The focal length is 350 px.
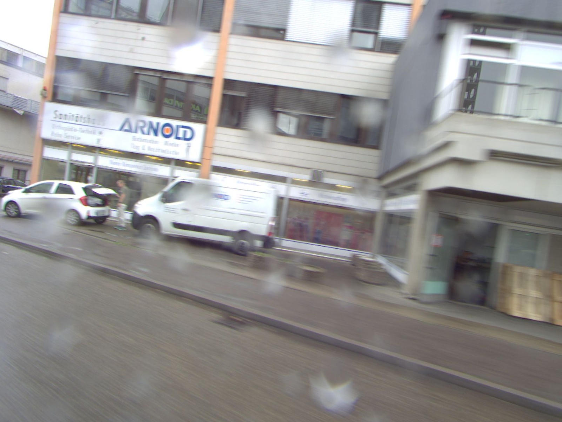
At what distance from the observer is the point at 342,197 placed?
14.0 m

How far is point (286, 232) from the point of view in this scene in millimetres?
15494

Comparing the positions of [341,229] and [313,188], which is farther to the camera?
[341,229]

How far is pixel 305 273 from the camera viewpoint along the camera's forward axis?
8022 mm

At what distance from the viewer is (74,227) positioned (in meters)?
12.3

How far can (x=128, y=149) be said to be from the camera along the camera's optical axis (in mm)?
14685

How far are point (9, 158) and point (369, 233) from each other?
32.7 m

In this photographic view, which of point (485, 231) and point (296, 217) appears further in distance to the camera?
point (296, 217)

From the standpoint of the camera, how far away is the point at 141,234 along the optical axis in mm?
11415

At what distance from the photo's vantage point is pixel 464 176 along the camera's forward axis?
22.5 feet

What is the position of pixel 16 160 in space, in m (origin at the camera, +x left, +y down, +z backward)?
(23.61, -4.35, -31.36)

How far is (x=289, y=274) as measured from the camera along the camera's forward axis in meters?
8.55

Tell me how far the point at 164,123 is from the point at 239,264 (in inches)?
318

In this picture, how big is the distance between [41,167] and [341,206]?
43.0 feet

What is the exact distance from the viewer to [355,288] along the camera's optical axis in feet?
28.6

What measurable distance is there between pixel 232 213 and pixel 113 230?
4664 mm

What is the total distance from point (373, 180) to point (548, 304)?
7.08m

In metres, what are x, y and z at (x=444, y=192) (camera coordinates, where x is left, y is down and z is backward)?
(-3.84, -0.42, -8.11)

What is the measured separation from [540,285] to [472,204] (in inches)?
97.2

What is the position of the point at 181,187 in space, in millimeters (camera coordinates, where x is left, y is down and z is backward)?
(3303, -736, -11528)

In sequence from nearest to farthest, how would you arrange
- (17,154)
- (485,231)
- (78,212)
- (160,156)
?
(78,212)
(485,231)
(160,156)
(17,154)

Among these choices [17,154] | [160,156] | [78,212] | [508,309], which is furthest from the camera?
[17,154]

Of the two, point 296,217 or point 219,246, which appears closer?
point 219,246
